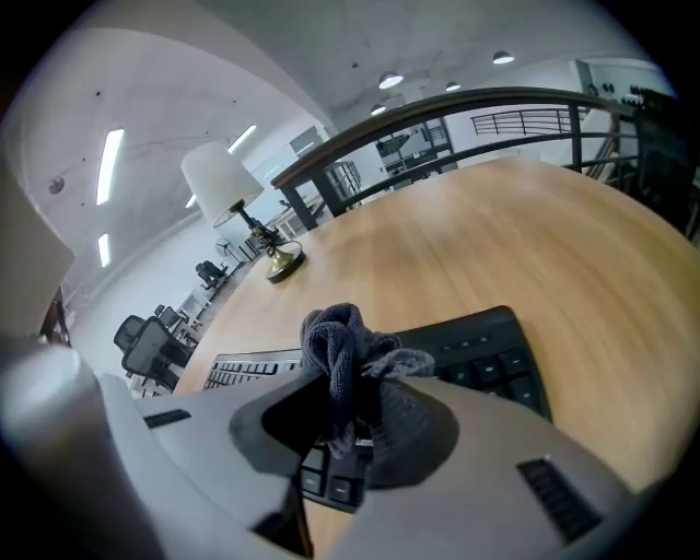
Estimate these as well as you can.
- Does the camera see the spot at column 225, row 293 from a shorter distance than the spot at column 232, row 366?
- Nope.
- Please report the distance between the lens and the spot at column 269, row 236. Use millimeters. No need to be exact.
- 395 millimeters.
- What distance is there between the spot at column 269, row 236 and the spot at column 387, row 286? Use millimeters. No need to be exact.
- 339 millimeters.
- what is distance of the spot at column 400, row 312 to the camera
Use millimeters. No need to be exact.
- 175 millimeters.
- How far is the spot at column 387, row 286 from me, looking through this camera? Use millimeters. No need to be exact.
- 214 millimeters.
